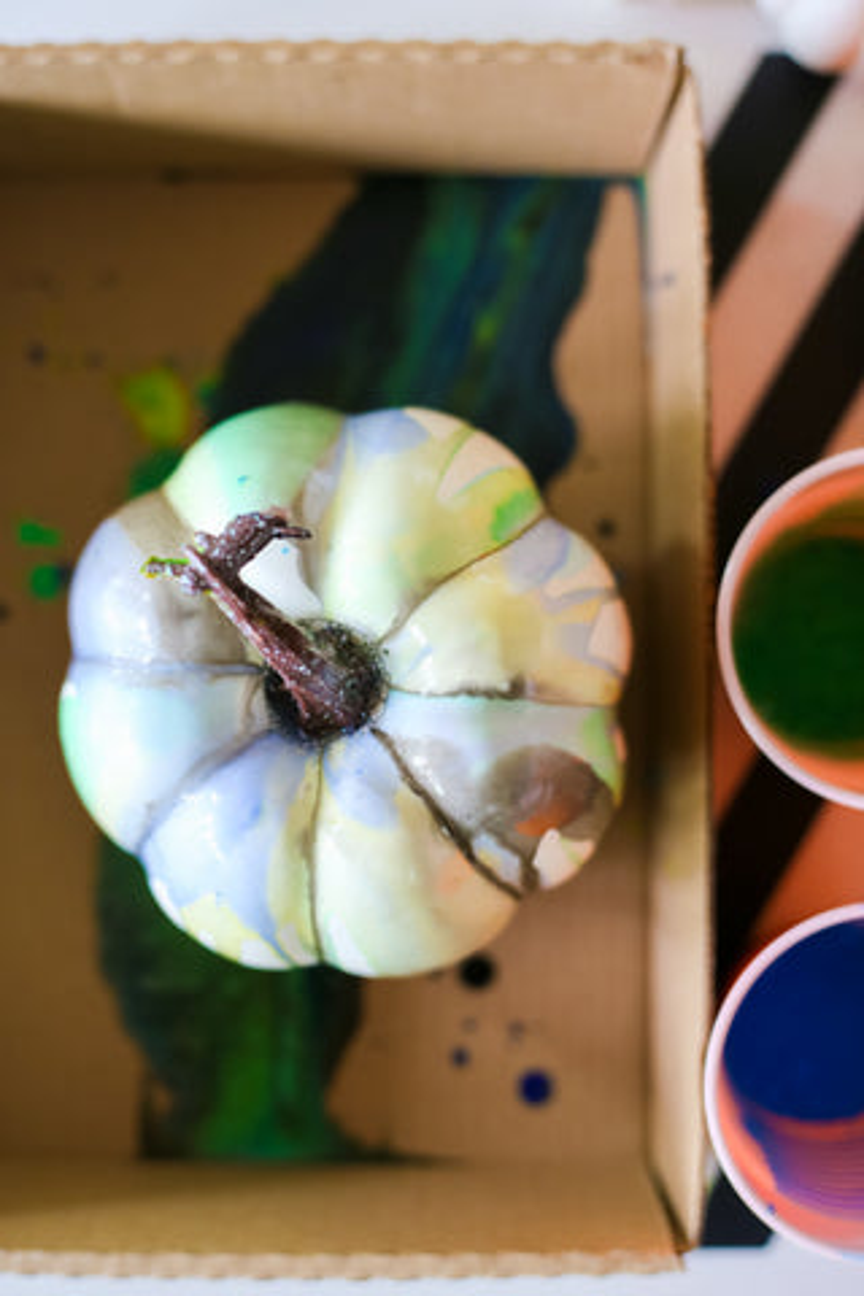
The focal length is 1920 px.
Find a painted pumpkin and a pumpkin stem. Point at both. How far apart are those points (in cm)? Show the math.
Painted pumpkin: pixel (346, 687), depth ≈ 38.6 cm
Pumpkin stem: pixel (290, 649), depth ≈ 37.2 cm
Offset across the image ≈ 1.3 cm
Depth offset = 38.6 - 37.2 = 1.4 cm
Total distance = √(offset across the image² + depth offset²) = √(1.3² + 1.4²) = 1.9 cm
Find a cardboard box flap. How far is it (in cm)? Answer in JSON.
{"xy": [679, 649], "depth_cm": 44.8}
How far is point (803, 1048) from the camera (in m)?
0.46
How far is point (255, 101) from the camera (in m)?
0.45
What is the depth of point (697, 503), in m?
0.43
